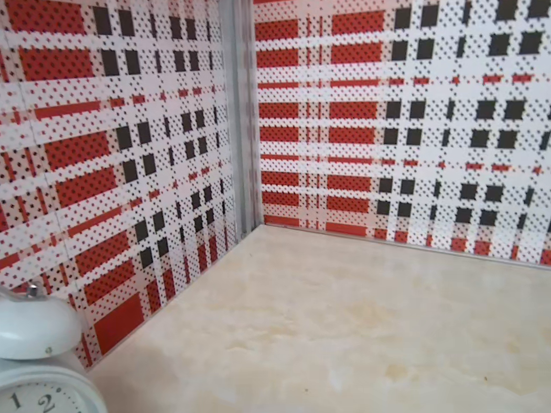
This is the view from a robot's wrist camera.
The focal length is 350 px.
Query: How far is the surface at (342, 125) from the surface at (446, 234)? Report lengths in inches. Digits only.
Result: 8.5
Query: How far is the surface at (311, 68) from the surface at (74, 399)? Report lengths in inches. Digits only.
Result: 19.2
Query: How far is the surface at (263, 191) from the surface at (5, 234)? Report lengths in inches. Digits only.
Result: 16.2
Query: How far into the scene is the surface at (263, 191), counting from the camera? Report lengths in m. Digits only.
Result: 0.630
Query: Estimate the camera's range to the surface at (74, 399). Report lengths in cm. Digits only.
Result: 17.2
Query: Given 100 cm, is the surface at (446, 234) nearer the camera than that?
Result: yes
